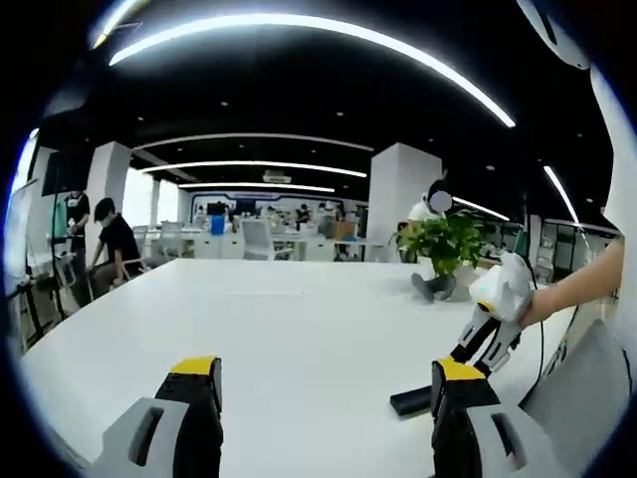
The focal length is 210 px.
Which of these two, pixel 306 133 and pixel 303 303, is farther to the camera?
pixel 306 133

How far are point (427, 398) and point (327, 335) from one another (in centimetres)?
24.5

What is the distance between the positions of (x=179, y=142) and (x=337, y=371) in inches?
170.75

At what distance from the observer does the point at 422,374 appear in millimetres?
278

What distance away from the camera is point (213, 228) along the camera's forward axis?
291.7 cm

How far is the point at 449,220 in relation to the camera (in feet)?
2.35

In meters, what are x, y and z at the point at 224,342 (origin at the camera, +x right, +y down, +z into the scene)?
(-0.196, 0.162, 0.335)

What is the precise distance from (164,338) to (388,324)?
49.7cm

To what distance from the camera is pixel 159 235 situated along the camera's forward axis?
2.11 m

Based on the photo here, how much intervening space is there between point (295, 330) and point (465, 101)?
8.868 ft

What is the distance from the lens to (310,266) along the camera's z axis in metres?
1.07

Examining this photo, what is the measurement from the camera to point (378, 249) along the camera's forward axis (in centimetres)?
318.4

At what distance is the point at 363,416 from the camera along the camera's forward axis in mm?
201

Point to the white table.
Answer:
(279, 339)

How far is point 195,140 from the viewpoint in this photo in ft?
9.27

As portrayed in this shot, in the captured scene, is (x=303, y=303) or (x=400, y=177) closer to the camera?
(x=303, y=303)

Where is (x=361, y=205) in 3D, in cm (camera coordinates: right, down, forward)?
(76.8, -116.3, 478.5)

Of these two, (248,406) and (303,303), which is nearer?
(248,406)
